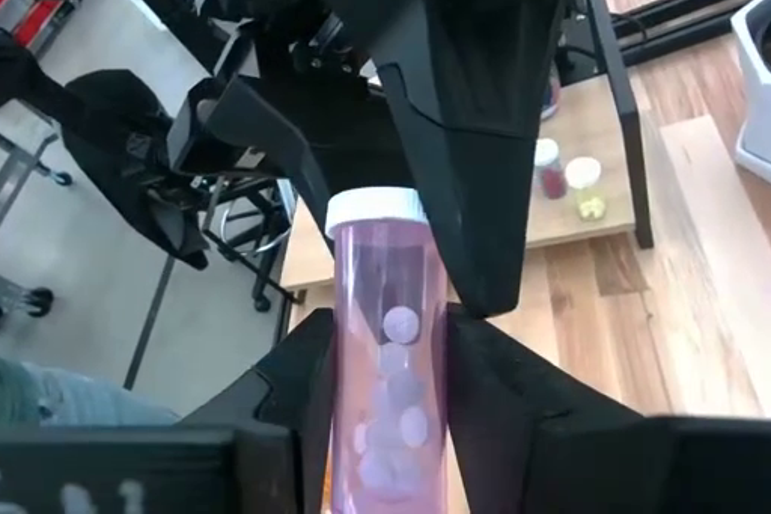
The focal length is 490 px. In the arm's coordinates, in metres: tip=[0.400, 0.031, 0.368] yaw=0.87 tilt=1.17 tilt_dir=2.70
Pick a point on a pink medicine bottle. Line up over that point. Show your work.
Pink medicine bottle: at (392, 275)
Where the gripper would land: (384, 327)
Error right in the image ≈ 0.009 m
Error up in the image ≈ 0.002 m
Image right, in the arm's axes = (cos(yaw), sin(yaw)) = (cos(0.87), sin(0.87)) = (0.645, 0.764)
Image up, in the arm's axes = (-sin(yaw), cos(yaw)) = (-0.764, 0.645)
Move = error right × image right + error up × image up = 0.009 × (0.645, 0.764) + 0.002 × (-0.764, 0.645) = (0.004, 0.008) m
New position = tip + move = (0.400, 0.031) + (0.004, 0.008) = (0.404, 0.039) m
Length of the move = √(0.004² + 0.008²) = 0.009 m
Already lined up (within 0.02 m)? 0.009 < 0.02, so yes
